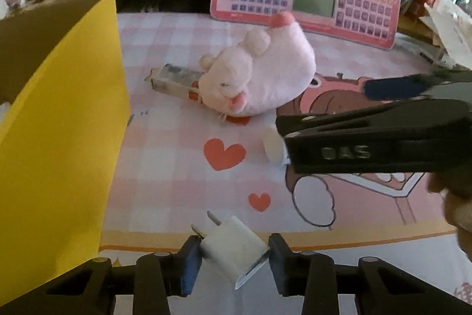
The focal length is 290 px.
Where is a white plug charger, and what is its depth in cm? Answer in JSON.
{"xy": [233, 247], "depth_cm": 13.5}
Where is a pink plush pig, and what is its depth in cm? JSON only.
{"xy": [256, 75], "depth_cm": 22.1}
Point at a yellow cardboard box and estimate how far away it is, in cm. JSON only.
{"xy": [30, 218], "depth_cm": 9.2}
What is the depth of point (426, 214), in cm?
22.0
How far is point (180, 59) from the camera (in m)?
0.315
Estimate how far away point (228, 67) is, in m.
0.216
